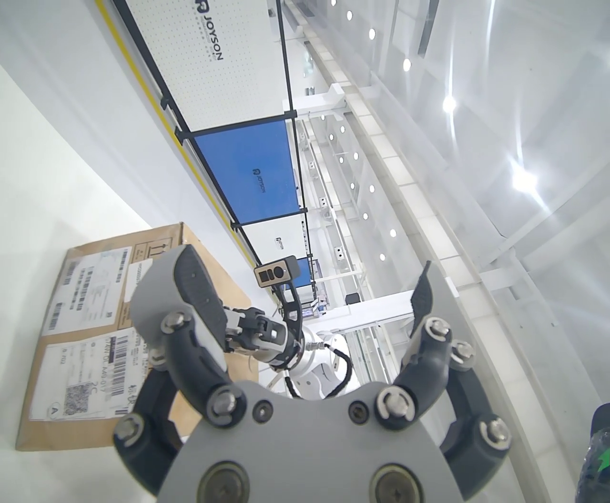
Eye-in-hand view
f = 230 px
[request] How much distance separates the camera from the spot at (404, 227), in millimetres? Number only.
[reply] 9857
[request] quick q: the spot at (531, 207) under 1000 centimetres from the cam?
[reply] Yes.
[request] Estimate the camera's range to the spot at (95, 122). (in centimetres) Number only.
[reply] 112.7
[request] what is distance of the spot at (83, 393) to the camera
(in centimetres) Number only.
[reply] 20.0
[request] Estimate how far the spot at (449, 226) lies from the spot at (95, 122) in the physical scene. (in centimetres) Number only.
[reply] 1012.8
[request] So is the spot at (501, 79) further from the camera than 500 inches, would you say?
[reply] No.
